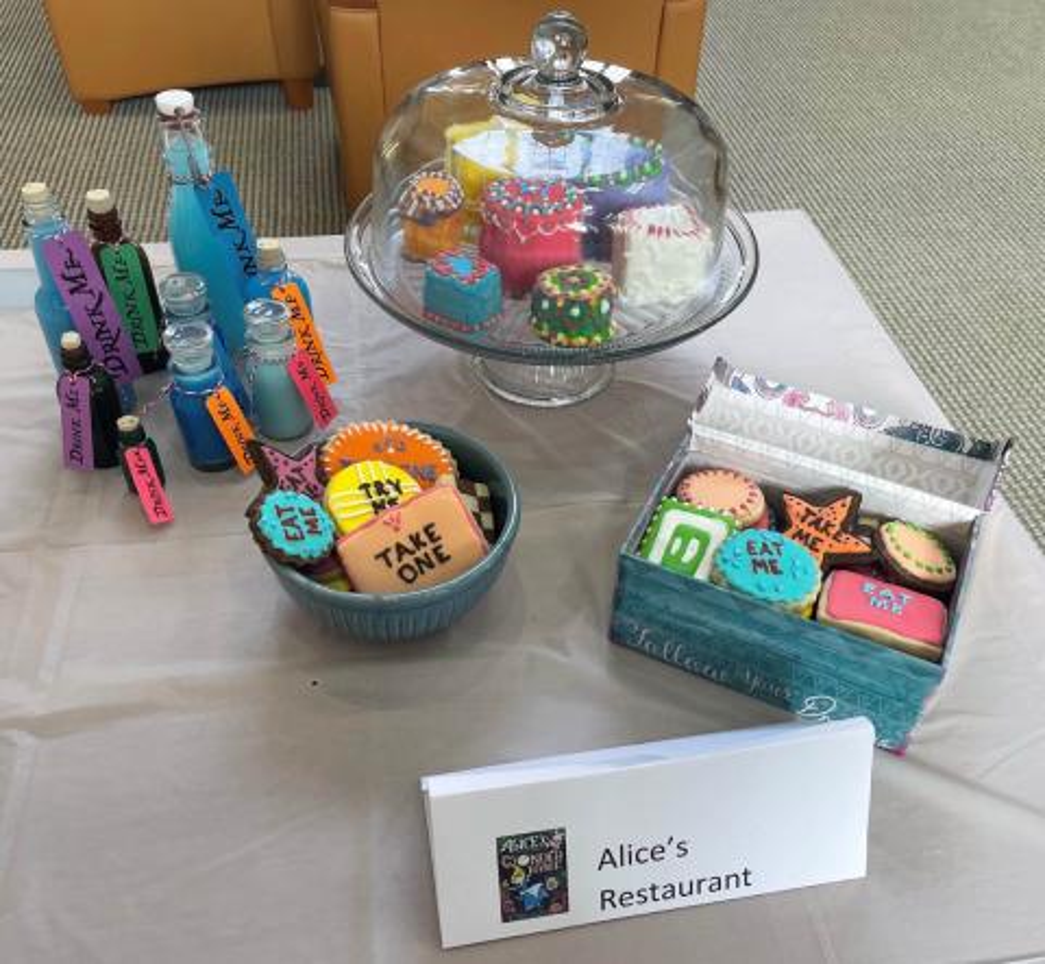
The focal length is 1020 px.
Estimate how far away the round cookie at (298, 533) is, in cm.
72.8
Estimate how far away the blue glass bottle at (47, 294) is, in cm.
90.4
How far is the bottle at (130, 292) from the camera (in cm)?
94.4
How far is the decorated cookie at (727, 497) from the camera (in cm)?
81.2
